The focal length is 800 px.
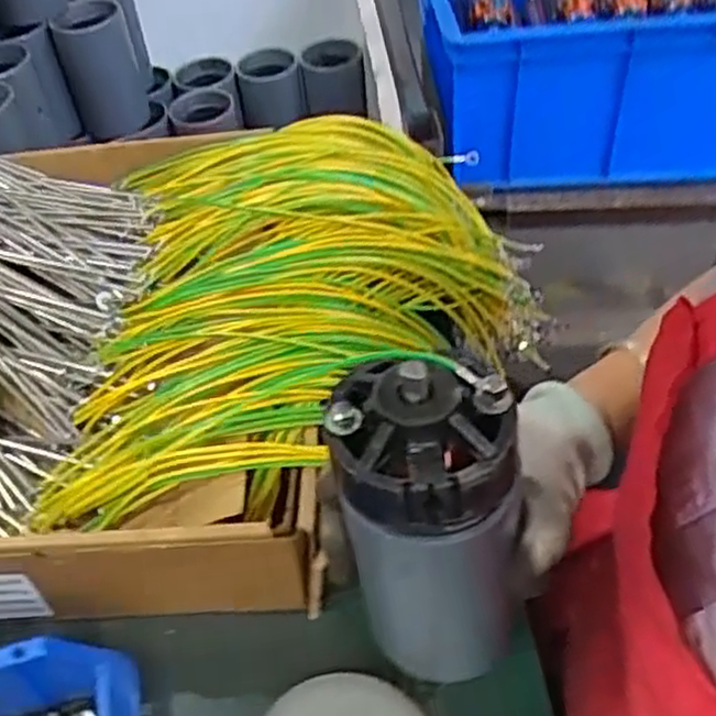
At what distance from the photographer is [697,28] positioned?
0.704 meters

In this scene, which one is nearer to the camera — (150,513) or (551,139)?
(150,513)

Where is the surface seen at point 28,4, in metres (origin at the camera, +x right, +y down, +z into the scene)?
(-0.334, -0.358, 0.769)

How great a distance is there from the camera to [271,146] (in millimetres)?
612

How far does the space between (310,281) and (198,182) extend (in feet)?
0.541

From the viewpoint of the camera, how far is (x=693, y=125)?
0.778 meters

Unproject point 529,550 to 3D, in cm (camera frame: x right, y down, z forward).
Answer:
(7.0, 7.9, 34.4)

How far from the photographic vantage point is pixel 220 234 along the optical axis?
0.560 metres

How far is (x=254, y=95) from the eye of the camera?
90.4cm

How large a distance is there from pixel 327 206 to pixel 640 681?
362 mm

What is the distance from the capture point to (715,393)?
1.019 feet

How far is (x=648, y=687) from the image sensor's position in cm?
29.7

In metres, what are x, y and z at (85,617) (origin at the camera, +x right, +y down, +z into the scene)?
(-0.164, 0.156, 0.479)

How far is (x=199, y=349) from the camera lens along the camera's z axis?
483 millimetres

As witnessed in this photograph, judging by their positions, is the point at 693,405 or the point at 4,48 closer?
the point at 693,405

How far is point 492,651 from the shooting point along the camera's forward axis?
399 millimetres

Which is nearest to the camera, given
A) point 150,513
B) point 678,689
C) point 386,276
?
point 678,689

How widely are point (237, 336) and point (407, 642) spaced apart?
198 millimetres

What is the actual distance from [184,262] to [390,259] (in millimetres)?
149

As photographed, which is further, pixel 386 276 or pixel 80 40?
pixel 80 40

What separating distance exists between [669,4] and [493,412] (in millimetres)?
687

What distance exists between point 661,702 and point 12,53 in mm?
761

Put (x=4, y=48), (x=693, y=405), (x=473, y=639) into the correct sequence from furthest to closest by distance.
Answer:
(x=4, y=48)
(x=473, y=639)
(x=693, y=405)
